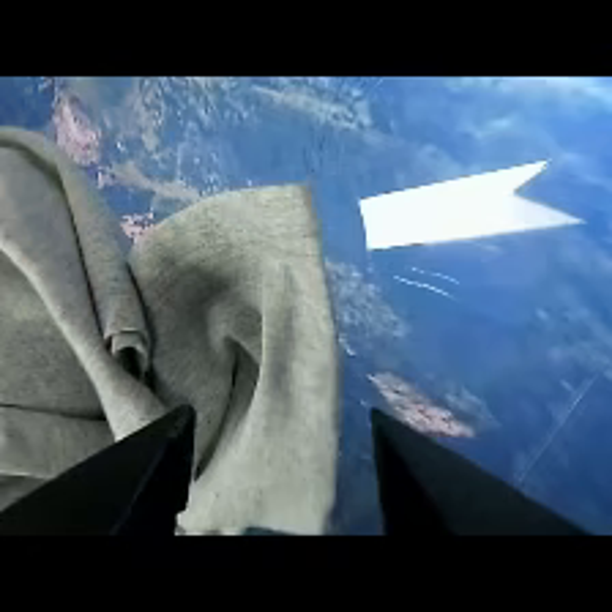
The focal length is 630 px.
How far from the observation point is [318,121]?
0.24m

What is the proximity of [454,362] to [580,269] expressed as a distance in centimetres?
5.6

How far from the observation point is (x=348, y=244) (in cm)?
24.3

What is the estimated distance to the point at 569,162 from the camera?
185 mm

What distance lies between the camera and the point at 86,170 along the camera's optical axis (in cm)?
33.3

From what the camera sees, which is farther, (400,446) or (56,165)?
(56,165)

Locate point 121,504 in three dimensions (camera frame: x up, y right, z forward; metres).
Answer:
(-0.036, -0.031, 0.136)

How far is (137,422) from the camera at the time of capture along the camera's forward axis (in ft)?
0.82

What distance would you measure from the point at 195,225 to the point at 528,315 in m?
0.13

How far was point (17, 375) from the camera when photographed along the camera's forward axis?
0.28 m

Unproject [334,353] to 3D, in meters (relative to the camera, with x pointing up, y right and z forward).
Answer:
(-0.006, 0.029, 0.264)

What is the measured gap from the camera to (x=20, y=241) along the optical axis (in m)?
0.26

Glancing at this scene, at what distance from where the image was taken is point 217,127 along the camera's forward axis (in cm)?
26.7

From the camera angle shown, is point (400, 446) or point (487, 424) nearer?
point (400, 446)

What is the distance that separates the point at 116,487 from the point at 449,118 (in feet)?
0.50

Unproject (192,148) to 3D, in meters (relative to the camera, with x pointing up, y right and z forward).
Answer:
(0.085, -0.033, 0.280)

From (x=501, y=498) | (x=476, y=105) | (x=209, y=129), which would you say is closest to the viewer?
(x=501, y=498)

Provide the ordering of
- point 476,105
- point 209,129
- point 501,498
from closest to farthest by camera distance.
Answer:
point 501,498 < point 476,105 < point 209,129

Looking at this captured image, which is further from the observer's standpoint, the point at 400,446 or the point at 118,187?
the point at 118,187

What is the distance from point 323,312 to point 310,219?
3.9 centimetres

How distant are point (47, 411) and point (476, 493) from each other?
0.21m

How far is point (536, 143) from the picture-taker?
18.9 cm

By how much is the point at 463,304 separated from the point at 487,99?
6.8cm
